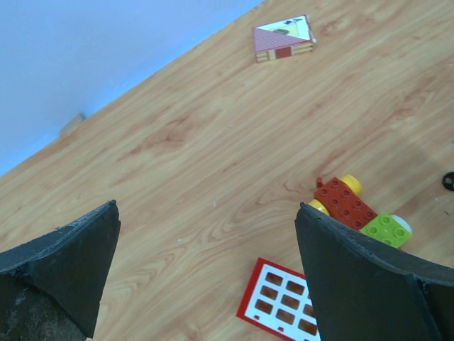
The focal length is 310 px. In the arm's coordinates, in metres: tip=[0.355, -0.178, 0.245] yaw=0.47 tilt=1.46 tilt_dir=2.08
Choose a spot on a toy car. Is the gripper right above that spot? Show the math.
Toy car: at (358, 209)
Going straight down, the gripper lands at: (268, 289)
Error right in the picture ≈ 0.101 m
Error up in the picture ≈ 0.075 m
Picture right, in the arm's axes = (cos(yaw), sin(yaw)) = (cos(0.47), sin(0.47)) = (0.892, 0.453)
Picture up, in the arm's axes = (-sin(yaw), cos(yaw)) = (-0.453, 0.892)
Move = error right * picture right + error up * picture up = 0.101 * (0.892, 0.453) + 0.075 * (-0.453, 0.892) = (0.056, 0.113) m
New position = tip + move = (0.355, -0.178) + (0.056, 0.113) = (0.411, -0.065) m
Length of the move = sqrt(0.056^2 + 0.113^2) = 0.126 m
Lined up (within 0.02 m)? 0.126 >= 0.02, so no
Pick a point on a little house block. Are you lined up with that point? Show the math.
Little house block: at (283, 37)
Going straight down, the gripper lands at: (268, 289)
Error right in the picture ≈ 0.060 m
Error up in the picture ≈ 0.378 m
Picture right, in the arm's axes = (cos(yaw), sin(yaw)) = (cos(0.47), sin(0.47)) = (0.892, 0.453)
Picture up, in the arm's axes = (-sin(yaw), cos(yaw)) = (-0.453, 0.892)
Move = error right * picture right + error up * picture up = 0.060 * (0.892, 0.453) + 0.378 * (-0.453, 0.892) = (-0.118, 0.364) m
New position = tip + move = (0.355, -0.178) + (-0.118, 0.364) = (0.237, 0.186) m
Length of the move = sqrt((-0.118)^2 + 0.364^2) = 0.383 m
Lined up (within 0.02 m)? 0.383 >= 0.02, so no
